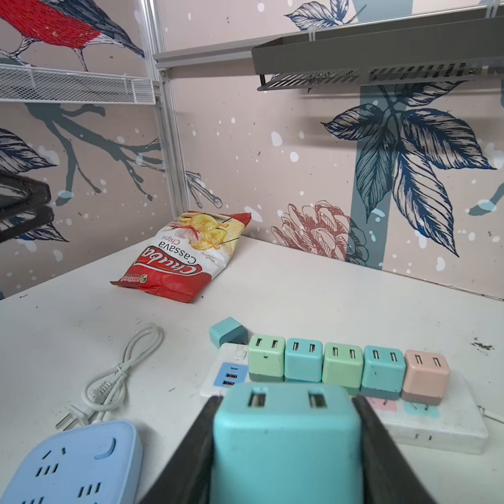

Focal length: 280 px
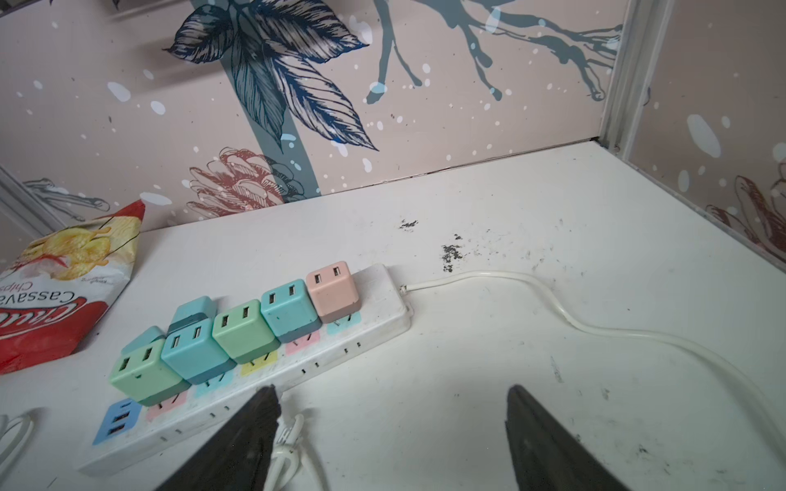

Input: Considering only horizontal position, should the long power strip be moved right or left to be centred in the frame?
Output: right
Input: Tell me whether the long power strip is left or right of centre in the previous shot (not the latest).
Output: right
